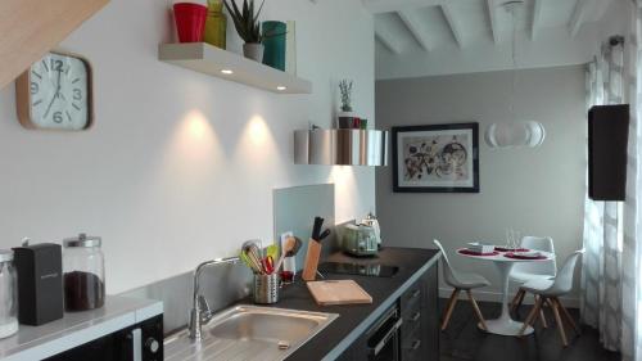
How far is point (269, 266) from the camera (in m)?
2.338
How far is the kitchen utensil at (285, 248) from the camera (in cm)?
273.6
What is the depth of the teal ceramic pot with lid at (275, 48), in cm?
235.7
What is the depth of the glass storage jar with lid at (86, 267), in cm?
122.8
